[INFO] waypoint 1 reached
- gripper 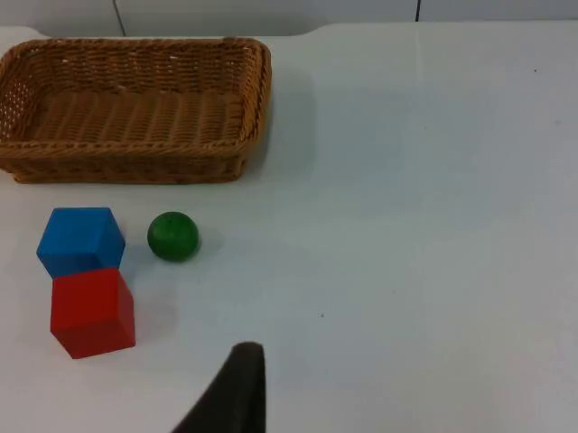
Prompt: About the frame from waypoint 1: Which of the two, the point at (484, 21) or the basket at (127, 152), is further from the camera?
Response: the point at (484, 21)

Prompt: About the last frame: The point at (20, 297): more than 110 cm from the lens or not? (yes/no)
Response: no

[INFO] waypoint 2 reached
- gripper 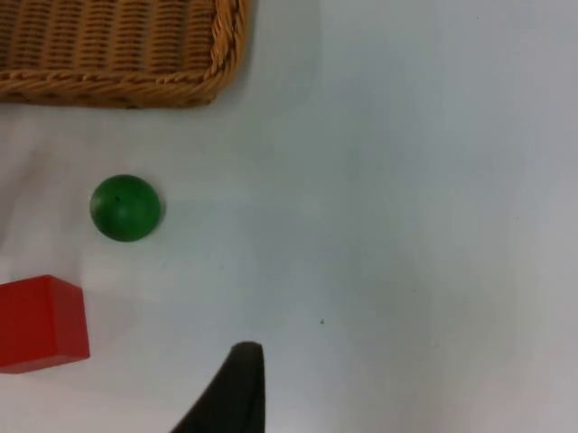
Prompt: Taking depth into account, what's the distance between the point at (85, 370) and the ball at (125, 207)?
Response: approximately 10.9 cm

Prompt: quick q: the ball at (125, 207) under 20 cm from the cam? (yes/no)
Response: no

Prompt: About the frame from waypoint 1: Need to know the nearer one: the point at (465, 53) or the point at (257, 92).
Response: the point at (257, 92)

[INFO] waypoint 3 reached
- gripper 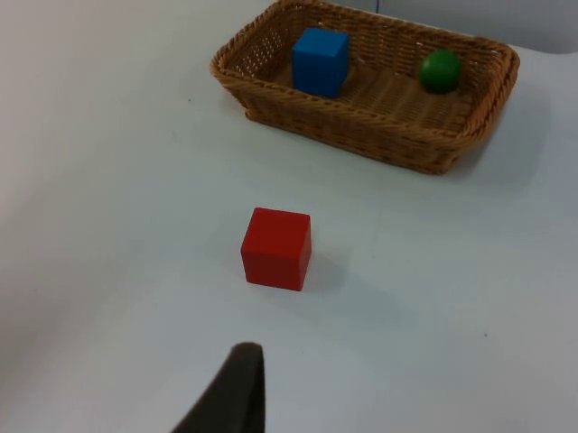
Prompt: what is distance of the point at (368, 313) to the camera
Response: approximately 45.6 cm

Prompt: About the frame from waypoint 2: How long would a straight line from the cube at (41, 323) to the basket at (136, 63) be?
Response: approximately 20.2 cm

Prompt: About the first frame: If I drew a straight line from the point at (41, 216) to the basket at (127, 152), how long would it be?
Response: approximately 11.9 cm

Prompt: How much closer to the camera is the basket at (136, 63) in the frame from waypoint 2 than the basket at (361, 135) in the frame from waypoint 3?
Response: 14.1 cm

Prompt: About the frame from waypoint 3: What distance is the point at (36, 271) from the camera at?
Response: approximately 50.1 cm

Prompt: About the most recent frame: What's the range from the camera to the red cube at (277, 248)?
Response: approximately 44.1 cm

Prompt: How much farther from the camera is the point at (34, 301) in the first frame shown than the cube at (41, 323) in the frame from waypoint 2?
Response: 15.8 cm

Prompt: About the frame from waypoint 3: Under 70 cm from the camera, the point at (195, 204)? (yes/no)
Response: yes

